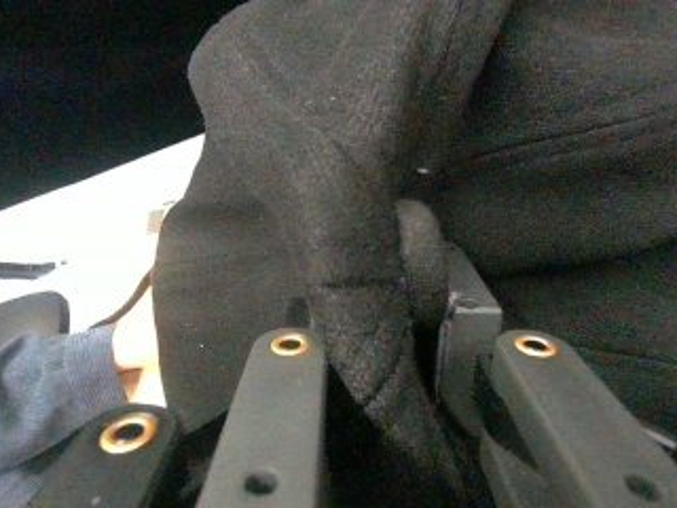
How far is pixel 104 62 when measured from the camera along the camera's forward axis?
3.744 feet

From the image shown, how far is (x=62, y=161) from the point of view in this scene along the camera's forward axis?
133.0cm

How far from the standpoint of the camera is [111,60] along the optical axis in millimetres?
1144

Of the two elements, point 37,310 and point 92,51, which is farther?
point 92,51

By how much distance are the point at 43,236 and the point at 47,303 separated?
1.073 metres

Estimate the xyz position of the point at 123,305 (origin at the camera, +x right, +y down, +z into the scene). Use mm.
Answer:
(-236, 57, 506)

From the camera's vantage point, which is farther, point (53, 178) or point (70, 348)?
point (53, 178)

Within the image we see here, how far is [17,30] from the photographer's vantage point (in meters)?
1.006

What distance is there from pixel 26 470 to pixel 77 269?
1.033m

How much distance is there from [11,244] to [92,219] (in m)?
0.291

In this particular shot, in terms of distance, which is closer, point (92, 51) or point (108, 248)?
point (92, 51)

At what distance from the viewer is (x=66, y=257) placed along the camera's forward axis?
140.1cm

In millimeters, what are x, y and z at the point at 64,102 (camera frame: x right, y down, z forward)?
(-710, -392, 1186)

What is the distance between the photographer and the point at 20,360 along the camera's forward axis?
1.487 ft

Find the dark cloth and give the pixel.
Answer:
(358, 318)

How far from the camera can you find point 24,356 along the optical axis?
1.496 feet

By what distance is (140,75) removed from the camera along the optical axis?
1.207 m

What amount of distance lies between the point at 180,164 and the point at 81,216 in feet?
1.140
